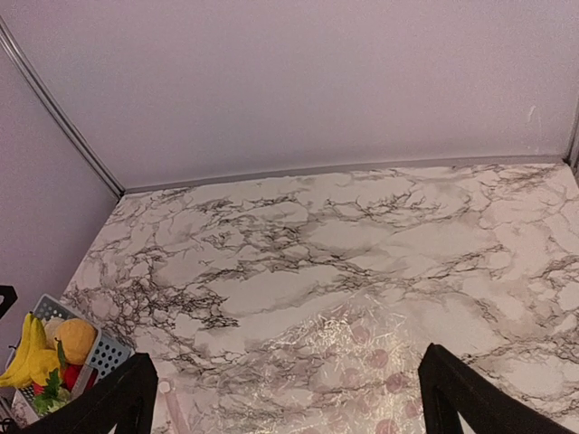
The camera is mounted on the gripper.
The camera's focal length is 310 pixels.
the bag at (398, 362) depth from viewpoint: 32.9 cm
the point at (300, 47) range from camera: 45.8 cm
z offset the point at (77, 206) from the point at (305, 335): 39.7 cm
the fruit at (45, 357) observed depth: 37.9 cm
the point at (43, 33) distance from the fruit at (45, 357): 72.4 cm
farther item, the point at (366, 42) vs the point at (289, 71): The point at (289, 71)
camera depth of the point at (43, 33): 51.6 cm
